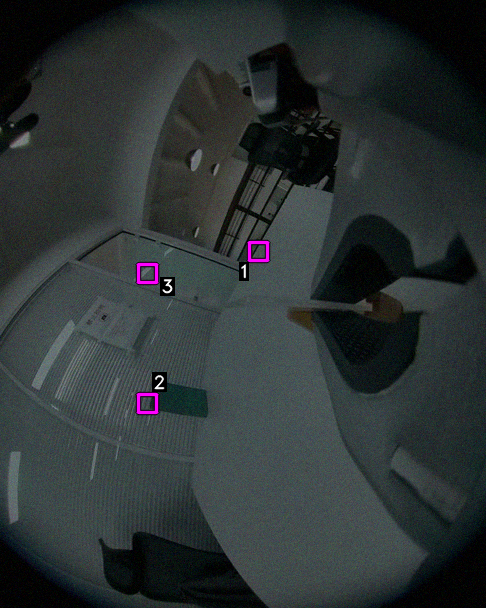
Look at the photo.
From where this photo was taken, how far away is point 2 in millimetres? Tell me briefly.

Point 2 sits about 642 millimeters away.

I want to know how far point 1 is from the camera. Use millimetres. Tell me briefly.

I'd estimate 599 millimeters.

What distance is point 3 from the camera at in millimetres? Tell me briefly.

1437 millimeters or so.

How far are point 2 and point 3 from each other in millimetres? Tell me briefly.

It comes to 1328 millimeters.

